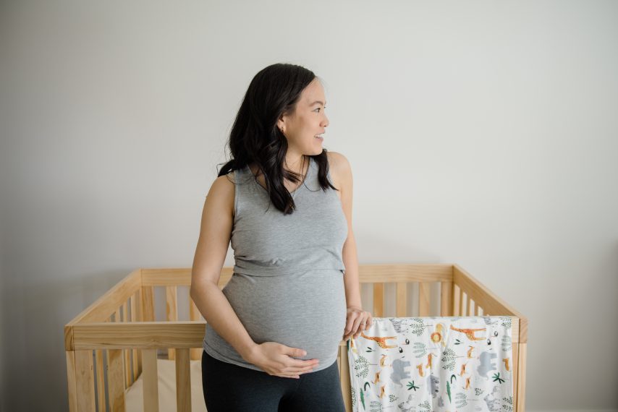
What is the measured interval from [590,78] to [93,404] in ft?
6.89

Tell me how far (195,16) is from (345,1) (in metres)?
0.59

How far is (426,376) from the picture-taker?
133 cm

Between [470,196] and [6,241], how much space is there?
190 centimetres

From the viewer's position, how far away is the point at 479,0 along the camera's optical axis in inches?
77.1

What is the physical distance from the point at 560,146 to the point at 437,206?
0.55m

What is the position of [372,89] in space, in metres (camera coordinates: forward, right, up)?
(1.99, 0.25, 0.46)

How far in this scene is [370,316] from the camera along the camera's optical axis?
4.14 feet

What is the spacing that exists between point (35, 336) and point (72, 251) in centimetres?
39

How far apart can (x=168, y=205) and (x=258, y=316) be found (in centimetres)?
111

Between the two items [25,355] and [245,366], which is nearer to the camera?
[245,366]

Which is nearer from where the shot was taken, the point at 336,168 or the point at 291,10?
the point at 336,168

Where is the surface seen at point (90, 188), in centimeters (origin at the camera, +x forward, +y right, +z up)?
(202, -88, 7)

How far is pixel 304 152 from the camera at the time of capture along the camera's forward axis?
44.5 inches

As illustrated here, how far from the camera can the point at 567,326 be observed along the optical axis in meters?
2.10

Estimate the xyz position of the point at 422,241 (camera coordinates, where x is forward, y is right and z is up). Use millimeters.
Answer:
(2078, 473, -146)

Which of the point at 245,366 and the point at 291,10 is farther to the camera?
the point at 291,10

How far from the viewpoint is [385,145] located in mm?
2021

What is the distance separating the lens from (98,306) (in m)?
1.55

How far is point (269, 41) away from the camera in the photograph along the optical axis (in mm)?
1961

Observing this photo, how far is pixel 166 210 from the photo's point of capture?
6.70 feet
